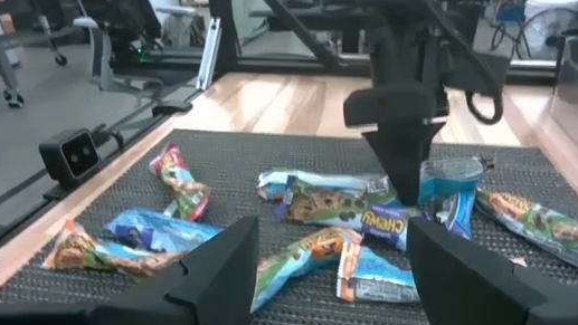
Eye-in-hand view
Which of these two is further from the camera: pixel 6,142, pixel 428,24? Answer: Pixel 6,142.
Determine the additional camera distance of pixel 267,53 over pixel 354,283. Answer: 55.6 cm.
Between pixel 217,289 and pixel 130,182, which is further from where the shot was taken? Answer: Pixel 130,182.
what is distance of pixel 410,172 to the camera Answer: 28.9 cm.
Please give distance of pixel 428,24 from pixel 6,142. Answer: 255.1 cm.
